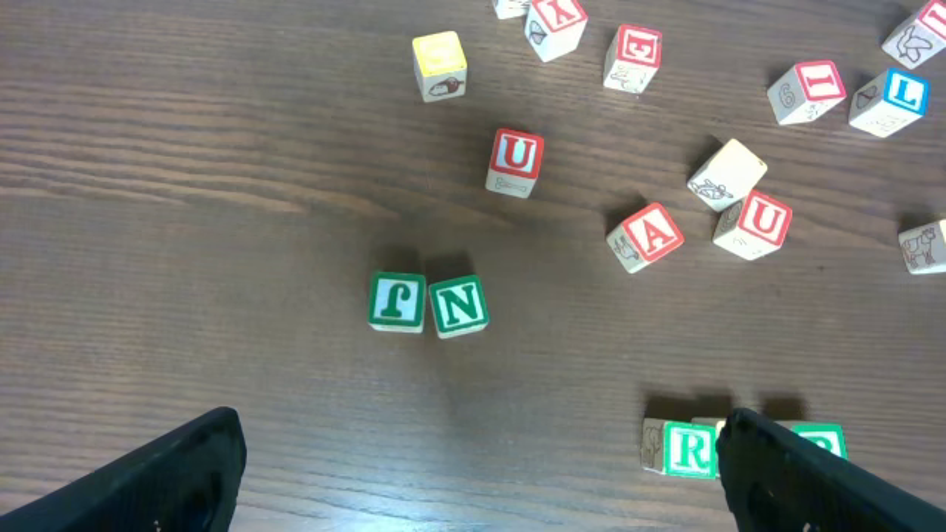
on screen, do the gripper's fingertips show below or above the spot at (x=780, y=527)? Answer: In the picture, the gripper's fingertips are above the spot at (x=780, y=527).
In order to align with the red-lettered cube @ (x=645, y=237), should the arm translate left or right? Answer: Right, that's it.
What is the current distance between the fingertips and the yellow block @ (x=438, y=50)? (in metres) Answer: 0.278 metres, roughly.
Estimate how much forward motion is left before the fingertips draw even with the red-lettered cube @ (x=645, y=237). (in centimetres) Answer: 19.9 centimetres or so.
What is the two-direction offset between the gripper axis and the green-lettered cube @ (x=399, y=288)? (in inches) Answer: You'd move 1.7 inches left and 2.3 inches down.
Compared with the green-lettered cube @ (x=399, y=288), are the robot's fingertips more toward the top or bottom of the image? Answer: The robot's fingertips are closer to the bottom edge than the green-lettered cube @ (x=399, y=288).
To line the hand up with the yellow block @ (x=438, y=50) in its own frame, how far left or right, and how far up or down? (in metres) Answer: In the end effector's frame, pointing the fingers straight at the yellow block @ (x=438, y=50) calls for a shift of 0.025 metres left and 0.061 metres up.
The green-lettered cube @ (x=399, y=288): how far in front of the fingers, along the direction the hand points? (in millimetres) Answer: About 168 millimetres, forward only.
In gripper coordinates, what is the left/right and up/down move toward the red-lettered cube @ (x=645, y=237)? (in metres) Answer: It's 0.102 metres right and 0.040 metres down in the gripper's frame.
